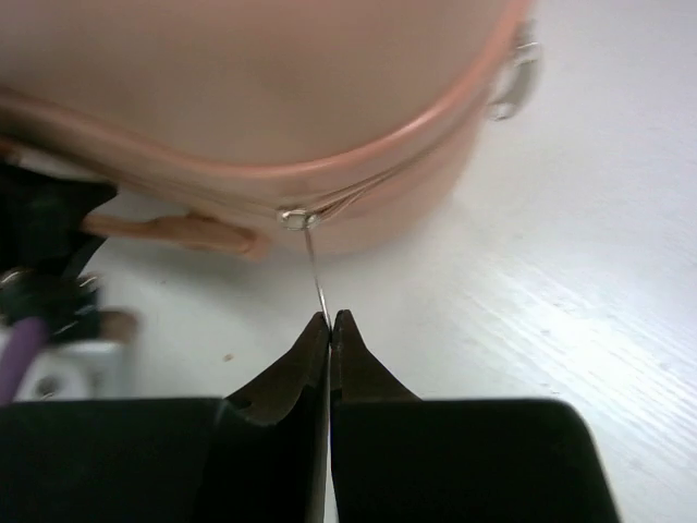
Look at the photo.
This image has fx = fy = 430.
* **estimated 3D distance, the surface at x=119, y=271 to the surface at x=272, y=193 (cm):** 19.3
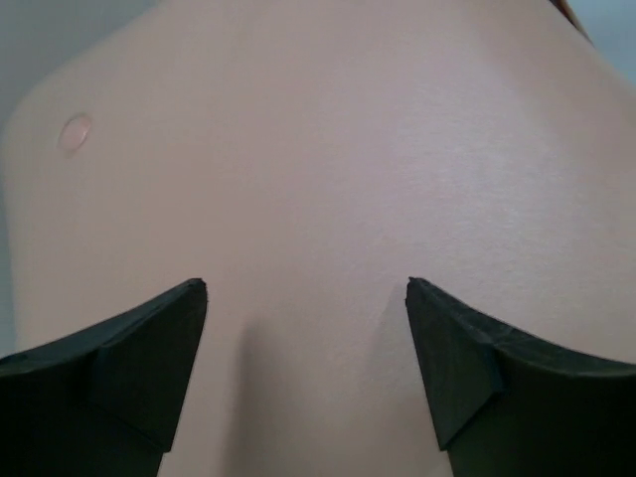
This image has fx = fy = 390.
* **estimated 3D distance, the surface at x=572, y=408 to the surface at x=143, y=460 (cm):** 9.7
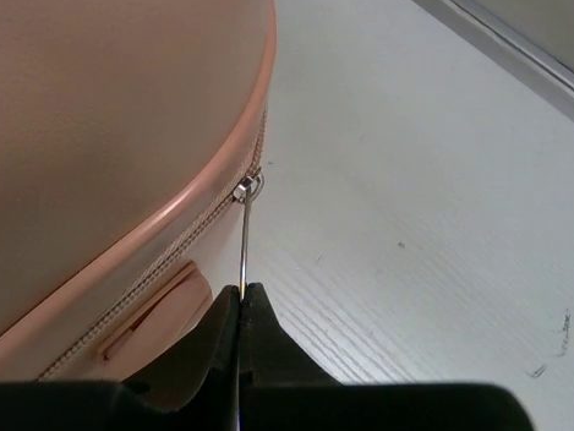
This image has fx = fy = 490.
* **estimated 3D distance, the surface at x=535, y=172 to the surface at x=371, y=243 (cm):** 11.7
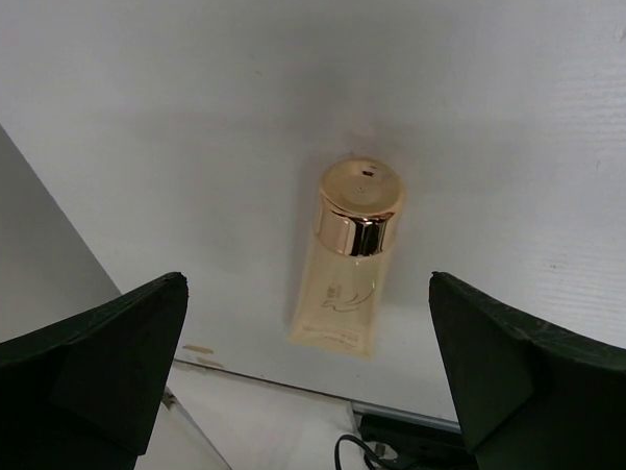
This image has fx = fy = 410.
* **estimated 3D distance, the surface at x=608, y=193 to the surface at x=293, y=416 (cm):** 30.3
